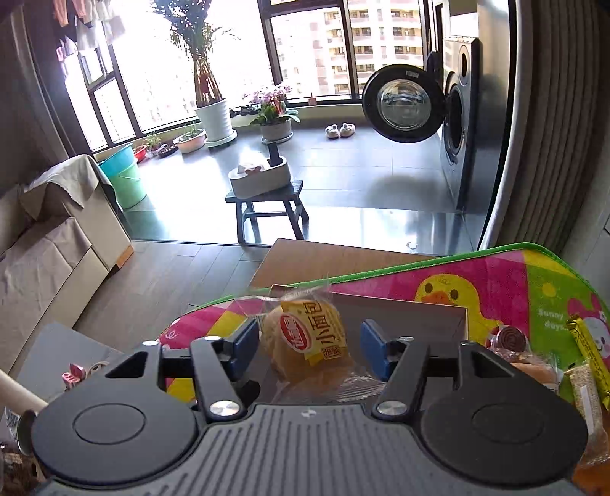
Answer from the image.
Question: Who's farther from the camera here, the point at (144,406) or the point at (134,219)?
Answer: It would be the point at (134,219).

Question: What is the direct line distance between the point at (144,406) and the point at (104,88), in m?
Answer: Estimated: 4.18m.

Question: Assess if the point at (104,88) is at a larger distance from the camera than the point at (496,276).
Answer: Yes

